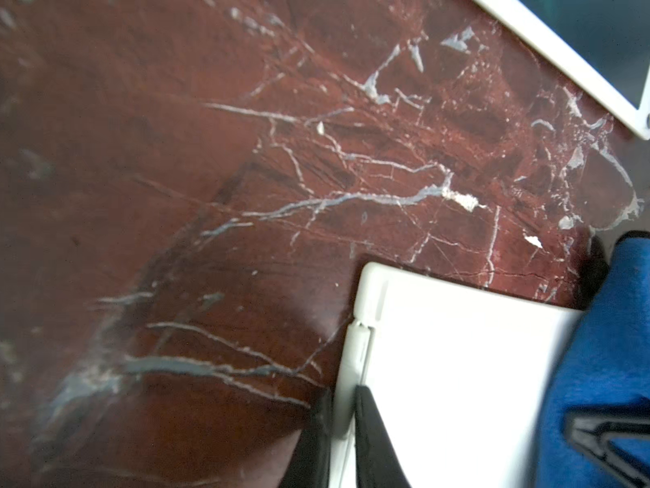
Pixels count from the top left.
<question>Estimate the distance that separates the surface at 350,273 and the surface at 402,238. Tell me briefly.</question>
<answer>Just about 2.4 cm.</answer>
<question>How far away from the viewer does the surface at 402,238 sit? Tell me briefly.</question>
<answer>I'd say 10.2 cm.</answer>
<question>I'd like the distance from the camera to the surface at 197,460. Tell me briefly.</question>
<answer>Somewhere near 8.5 cm.</answer>
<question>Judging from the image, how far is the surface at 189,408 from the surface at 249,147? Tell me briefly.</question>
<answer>Close to 7.3 cm.</answer>
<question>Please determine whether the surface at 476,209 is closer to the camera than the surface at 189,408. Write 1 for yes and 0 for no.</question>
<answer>0</answer>
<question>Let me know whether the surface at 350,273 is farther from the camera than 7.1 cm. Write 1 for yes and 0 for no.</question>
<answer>1</answer>
